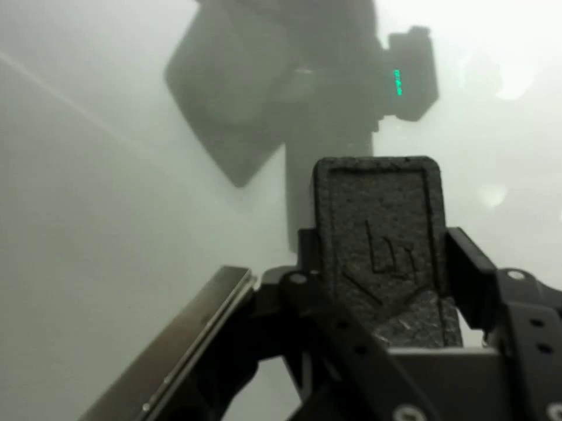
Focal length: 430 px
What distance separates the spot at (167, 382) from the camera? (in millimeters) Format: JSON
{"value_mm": 85}
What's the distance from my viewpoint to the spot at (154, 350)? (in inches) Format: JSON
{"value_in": 3.7}
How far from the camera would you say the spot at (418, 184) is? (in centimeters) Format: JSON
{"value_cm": 16.5}
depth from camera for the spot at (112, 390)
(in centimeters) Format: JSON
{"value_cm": 8.4}
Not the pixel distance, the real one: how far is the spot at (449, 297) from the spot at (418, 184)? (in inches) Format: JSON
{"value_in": 1.8}
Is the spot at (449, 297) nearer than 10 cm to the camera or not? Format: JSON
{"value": false}
